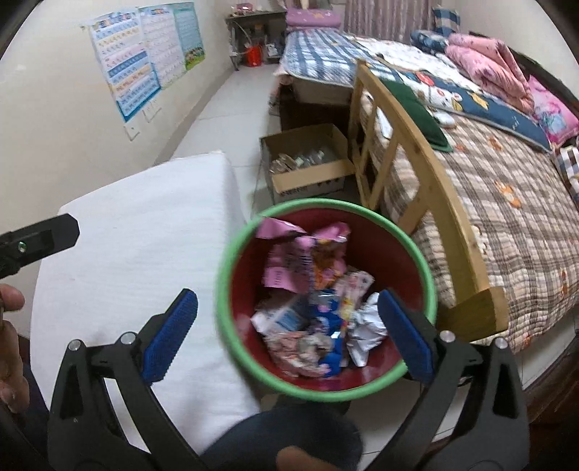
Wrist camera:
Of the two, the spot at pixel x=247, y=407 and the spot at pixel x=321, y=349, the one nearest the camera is the spot at pixel x=247, y=407.
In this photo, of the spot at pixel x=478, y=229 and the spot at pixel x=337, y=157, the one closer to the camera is the spot at pixel x=478, y=229.
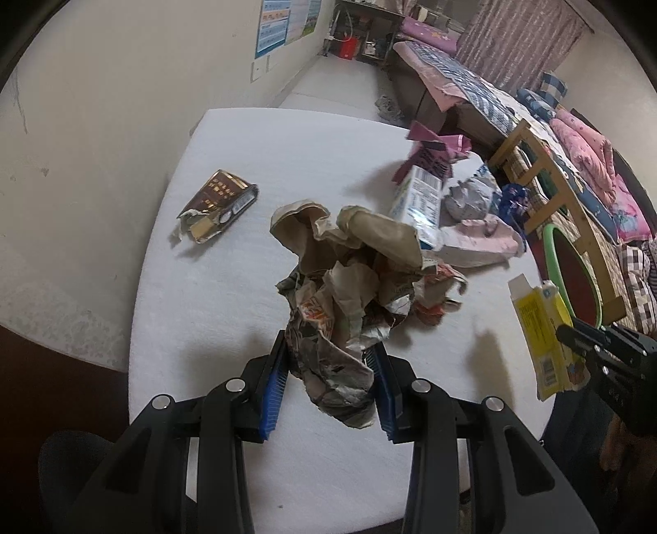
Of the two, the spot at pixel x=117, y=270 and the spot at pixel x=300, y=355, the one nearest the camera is the spot at pixel x=300, y=355.
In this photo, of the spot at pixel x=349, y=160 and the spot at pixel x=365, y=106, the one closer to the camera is the spot at pixel x=349, y=160.
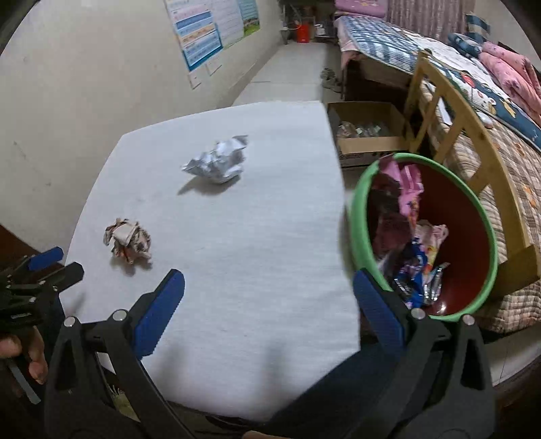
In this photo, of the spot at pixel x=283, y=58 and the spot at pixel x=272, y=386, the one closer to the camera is the spot at pixel x=272, y=386.
